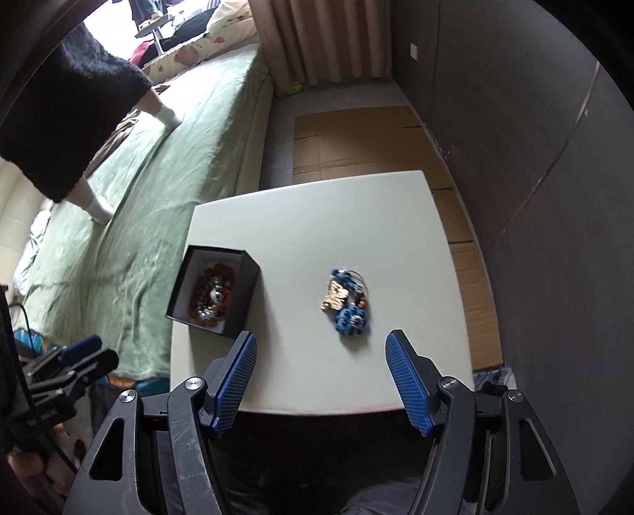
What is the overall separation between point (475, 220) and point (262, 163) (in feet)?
3.193

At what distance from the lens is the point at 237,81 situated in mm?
724

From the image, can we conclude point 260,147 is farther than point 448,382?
Yes

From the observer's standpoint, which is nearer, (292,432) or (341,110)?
(292,432)

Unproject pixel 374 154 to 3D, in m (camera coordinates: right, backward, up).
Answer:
(0.243, -0.991, 0.534)

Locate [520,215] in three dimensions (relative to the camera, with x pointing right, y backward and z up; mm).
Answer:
(546, -489, 156)

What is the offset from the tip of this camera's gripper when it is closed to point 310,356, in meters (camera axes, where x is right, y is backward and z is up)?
(-0.014, -0.171, -0.071)

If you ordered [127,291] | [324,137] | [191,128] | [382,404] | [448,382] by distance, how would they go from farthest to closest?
[324,137] > [191,128] > [127,291] > [382,404] > [448,382]

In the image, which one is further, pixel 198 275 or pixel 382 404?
pixel 198 275

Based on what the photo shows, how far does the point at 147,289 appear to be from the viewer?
381mm

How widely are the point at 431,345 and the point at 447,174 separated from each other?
0.902m

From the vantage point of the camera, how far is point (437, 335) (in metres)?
0.279

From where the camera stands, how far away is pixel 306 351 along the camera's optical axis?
30.4 cm

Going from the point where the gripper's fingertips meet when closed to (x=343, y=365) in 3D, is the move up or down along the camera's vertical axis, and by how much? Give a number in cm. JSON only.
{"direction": "down", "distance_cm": 7.9}

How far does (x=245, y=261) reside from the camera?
1.018 ft

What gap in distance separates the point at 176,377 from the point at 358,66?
1.775 metres

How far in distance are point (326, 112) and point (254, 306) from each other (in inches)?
50.53

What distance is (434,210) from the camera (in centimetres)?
34.5

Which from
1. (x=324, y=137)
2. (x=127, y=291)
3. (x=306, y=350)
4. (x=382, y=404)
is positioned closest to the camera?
(x=382, y=404)

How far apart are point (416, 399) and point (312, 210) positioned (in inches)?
13.68

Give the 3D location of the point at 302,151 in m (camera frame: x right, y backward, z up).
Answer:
(-0.089, -1.069, 0.580)

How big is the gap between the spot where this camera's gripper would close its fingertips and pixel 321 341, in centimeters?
18.5

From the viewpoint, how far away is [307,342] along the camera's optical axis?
12.16 inches

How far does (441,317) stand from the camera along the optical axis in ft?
0.941

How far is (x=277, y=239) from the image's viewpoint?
376 mm

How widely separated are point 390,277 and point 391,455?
0.620 metres

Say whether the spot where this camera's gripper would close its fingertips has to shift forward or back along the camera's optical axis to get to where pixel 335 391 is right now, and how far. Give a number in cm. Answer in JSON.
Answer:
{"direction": "forward", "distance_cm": 14.7}
